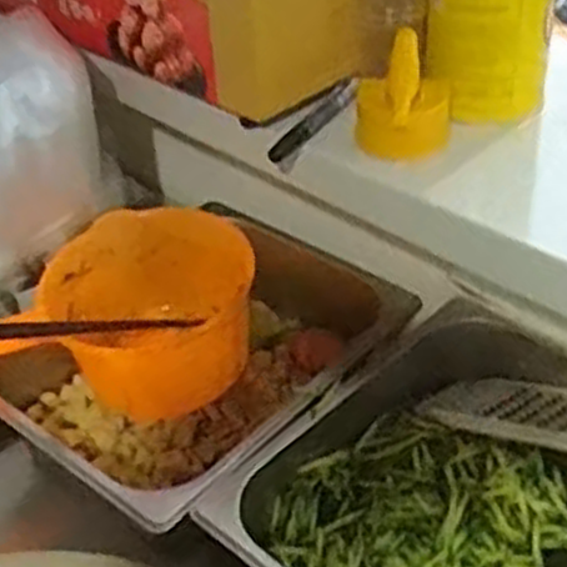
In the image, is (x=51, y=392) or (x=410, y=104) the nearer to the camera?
(x=410, y=104)

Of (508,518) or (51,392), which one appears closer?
(508,518)

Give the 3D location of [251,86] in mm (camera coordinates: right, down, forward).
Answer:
(-27, -164, 817)

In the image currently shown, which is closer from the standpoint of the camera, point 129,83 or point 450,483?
point 450,483

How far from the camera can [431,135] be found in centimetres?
73.8

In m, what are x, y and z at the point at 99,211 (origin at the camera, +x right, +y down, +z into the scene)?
(-0.173, -0.067, 0.913)

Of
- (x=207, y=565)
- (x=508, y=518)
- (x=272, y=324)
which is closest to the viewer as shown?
(x=508, y=518)

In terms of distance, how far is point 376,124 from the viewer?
0.751 meters

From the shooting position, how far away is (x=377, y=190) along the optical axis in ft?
2.469

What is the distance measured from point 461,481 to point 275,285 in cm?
30.5

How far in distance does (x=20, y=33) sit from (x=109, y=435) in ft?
1.142

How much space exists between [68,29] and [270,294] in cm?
31.5

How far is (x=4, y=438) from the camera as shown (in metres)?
0.886

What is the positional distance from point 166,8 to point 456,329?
361 millimetres

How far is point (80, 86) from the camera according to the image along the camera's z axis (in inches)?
33.89

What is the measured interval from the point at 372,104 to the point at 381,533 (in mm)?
326

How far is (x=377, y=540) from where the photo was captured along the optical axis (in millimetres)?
712

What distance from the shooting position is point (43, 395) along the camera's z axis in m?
0.882

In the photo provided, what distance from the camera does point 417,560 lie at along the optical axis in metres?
0.697

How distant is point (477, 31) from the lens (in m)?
0.757

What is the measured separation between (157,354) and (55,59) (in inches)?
10.44

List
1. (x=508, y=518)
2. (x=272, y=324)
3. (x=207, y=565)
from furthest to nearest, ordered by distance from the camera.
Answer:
(x=272, y=324) → (x=207, y=565) → (x=508, y=518)

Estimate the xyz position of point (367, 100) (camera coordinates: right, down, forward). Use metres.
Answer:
(0.066, -0.142, 0.760)
